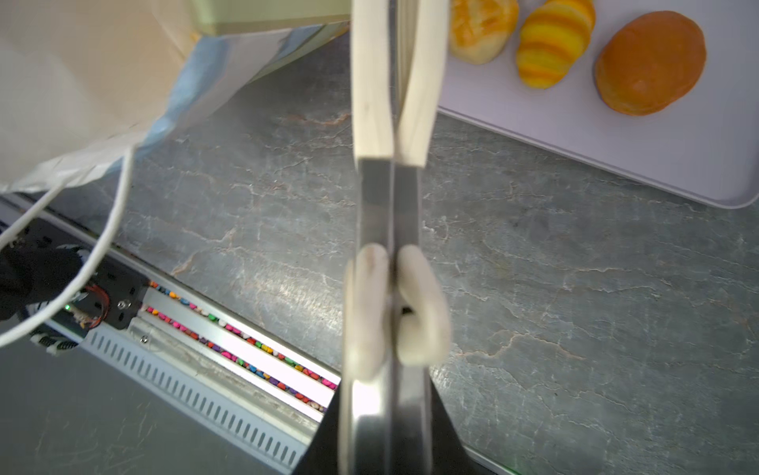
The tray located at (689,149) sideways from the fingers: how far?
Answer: right 346 millimetres
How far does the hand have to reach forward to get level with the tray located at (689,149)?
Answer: 238 millimetres
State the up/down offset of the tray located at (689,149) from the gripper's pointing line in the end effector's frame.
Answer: up 28 millimetres
